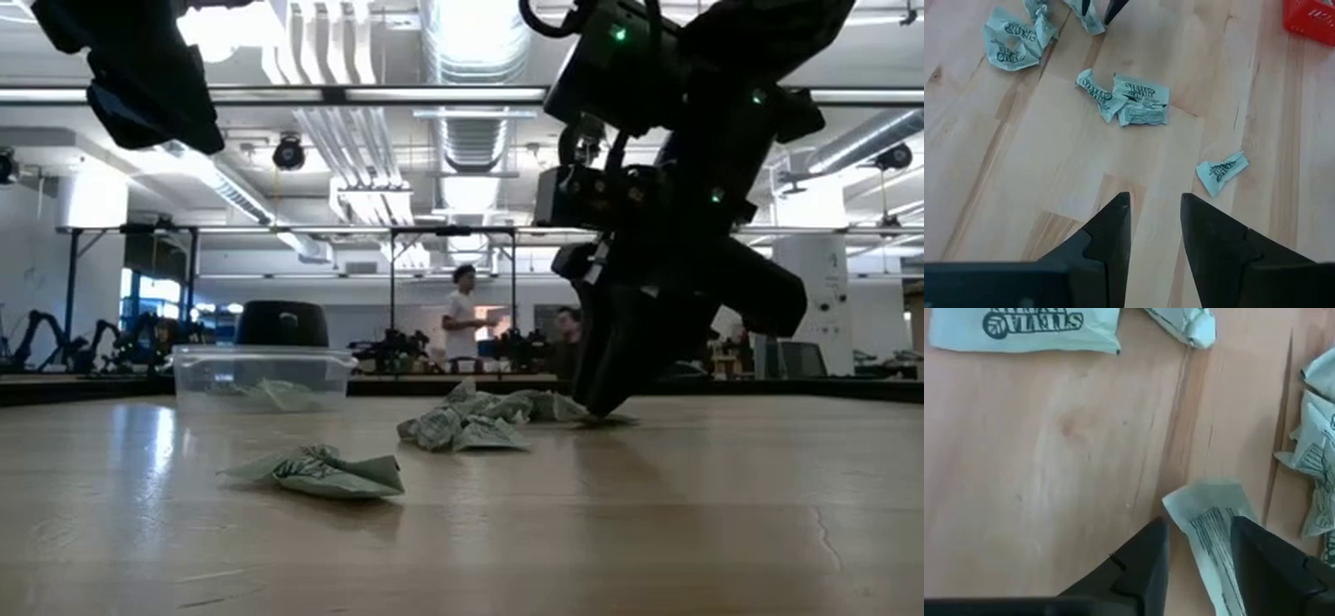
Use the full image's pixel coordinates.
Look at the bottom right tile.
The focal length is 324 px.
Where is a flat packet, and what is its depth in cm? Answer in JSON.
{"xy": [1025, 327], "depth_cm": 10.7}
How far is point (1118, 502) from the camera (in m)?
0.114
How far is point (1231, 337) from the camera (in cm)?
12.9
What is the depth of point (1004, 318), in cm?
10.7
